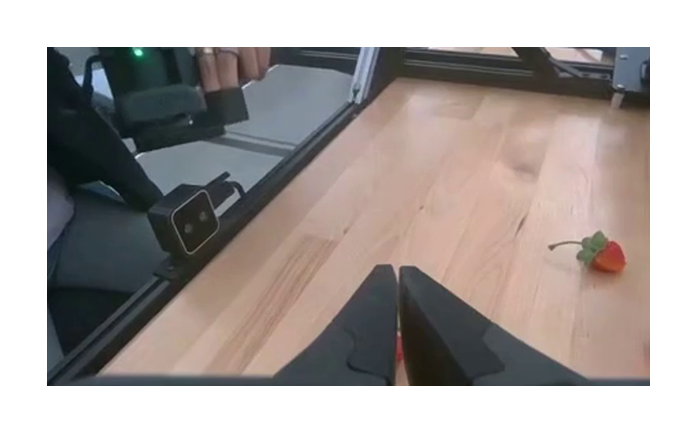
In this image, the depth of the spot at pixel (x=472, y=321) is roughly 7.6 cm.
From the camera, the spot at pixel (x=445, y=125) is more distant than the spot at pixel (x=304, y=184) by 8.2 cm.
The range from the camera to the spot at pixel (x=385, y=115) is 59.1 cm.
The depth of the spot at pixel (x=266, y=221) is 42.8 cm.
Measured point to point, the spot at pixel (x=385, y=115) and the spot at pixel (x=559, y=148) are 21.7 cm apart.
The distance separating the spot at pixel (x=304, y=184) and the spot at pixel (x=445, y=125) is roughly 20.3 cm.
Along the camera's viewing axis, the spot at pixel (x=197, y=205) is 37.1 cm out.
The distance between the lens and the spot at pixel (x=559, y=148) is 49.0 cm.
